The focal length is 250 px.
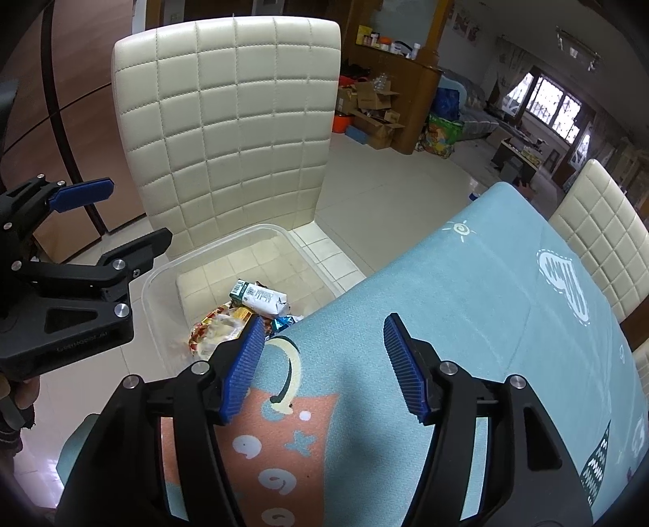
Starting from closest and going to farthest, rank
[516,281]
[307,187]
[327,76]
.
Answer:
[516,281]
[327,76]
[307,187]

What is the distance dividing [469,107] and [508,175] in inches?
68.70

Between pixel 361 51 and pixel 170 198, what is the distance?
232.7cm

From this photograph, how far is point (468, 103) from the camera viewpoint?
304.3cm

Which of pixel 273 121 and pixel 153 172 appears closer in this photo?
pixel 153 172

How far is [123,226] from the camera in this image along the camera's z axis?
1106 mm

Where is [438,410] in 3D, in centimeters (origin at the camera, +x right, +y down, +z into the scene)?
(3.5, 4.5, 6.0)

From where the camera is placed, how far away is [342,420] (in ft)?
0.447

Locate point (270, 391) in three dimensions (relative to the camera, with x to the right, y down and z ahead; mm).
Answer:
(-34, 84, 141)

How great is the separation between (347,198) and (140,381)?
4.967 ft

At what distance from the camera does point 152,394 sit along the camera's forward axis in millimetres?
62

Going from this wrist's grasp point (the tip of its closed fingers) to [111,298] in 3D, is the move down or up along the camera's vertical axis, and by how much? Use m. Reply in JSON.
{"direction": "up", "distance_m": 0.019}

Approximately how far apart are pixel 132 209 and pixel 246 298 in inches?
46.64

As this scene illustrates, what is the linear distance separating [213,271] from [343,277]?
305 mm

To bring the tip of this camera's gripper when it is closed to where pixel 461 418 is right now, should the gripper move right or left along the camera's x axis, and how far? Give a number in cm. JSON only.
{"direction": "right", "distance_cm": 3.7}

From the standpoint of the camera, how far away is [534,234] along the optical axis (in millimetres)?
318

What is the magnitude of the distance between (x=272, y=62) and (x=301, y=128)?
14.6cm

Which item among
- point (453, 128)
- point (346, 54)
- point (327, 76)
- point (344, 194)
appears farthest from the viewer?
point (453, 128)

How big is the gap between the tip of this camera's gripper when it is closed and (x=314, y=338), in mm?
47

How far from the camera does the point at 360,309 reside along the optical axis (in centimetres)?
19.2

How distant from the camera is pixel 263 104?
1.163 feet

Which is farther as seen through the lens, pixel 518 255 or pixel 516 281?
pixel 518 255

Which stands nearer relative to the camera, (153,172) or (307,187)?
(153,172)

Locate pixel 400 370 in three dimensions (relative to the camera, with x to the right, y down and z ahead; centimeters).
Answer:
(3.1, 4.5, 9.2)

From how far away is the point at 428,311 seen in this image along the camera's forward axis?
0.197 meters

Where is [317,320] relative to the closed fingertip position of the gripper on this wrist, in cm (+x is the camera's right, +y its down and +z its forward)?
(-0.6, 0.9, 5.6)

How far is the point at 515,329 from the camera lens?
19.7 centimetres
